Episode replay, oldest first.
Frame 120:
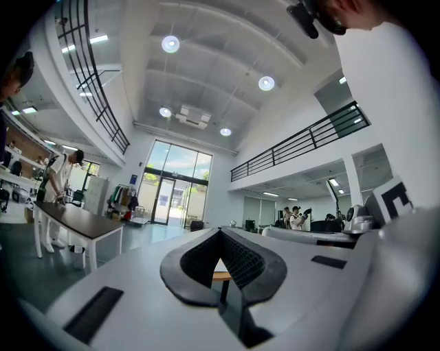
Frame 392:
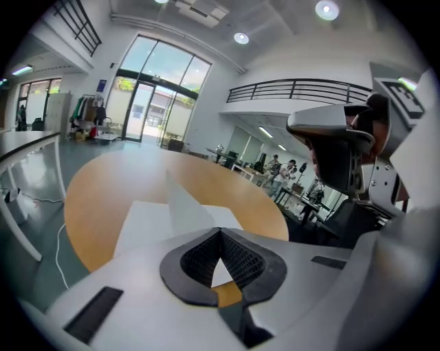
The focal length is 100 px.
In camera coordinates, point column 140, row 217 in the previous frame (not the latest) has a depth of 354 cm.
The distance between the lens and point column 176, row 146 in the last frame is 373 cm.
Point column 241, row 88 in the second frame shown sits 323 cm from the camera.
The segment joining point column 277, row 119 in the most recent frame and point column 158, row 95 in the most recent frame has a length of 422 cm.
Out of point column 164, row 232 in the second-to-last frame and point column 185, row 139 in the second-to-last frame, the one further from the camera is point column 185, row 139 in the second-to-last frame.
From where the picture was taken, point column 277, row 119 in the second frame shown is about 292 cm away.
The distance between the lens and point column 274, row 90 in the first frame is 308 cm.
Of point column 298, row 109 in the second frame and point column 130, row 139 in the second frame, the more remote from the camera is point column 130, row 139 in the second frame.
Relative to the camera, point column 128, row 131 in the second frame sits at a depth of 284 cm.
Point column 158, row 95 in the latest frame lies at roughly 282 cm from the camera.
